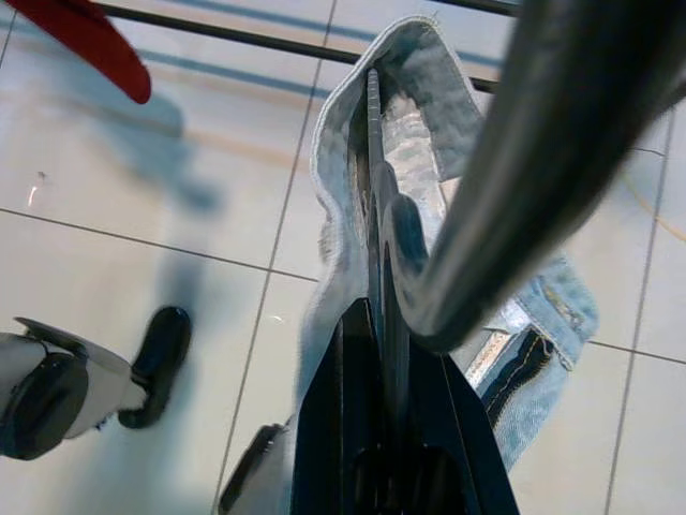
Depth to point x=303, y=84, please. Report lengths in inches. 26.9 in.
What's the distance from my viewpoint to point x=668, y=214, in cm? 70.2 cm.
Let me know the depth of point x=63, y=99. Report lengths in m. 0.752 m.
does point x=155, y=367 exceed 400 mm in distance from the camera Yes
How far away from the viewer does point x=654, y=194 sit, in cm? Somewhere near 70.7 cm.
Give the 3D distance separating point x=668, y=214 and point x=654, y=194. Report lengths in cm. They're about 3.8 cm apart.
